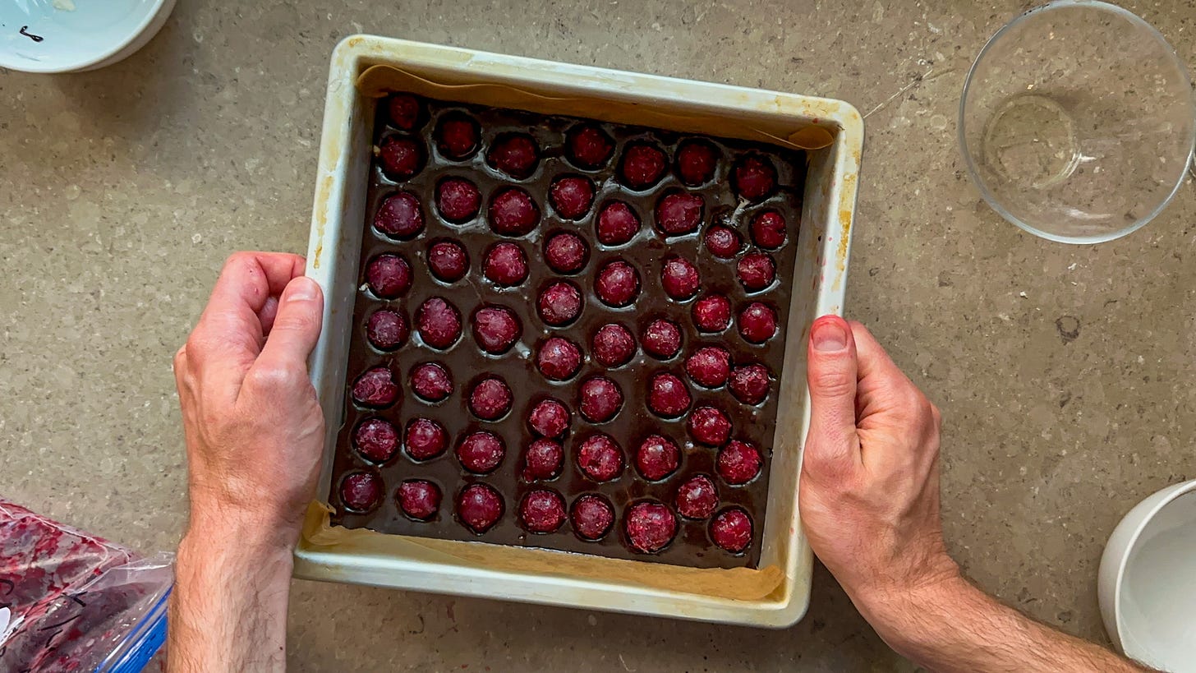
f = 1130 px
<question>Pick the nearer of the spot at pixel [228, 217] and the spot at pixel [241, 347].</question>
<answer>the spot at pixel [241, 347]</answer>
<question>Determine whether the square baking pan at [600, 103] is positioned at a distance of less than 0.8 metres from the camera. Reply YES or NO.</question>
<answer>YES</answer>
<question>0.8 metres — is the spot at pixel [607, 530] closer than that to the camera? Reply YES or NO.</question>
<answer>YES</answer>
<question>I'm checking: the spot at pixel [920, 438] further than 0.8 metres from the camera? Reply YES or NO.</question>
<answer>NO</answer>
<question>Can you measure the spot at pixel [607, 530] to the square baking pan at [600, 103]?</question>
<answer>0.19 metres</answer>
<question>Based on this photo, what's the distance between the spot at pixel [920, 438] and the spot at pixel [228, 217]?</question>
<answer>0.35 metres</answer>
